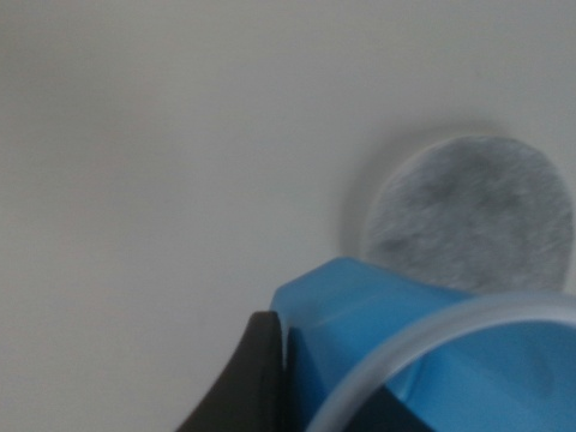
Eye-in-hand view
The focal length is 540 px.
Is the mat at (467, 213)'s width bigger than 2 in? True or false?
True
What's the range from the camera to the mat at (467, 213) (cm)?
21.1
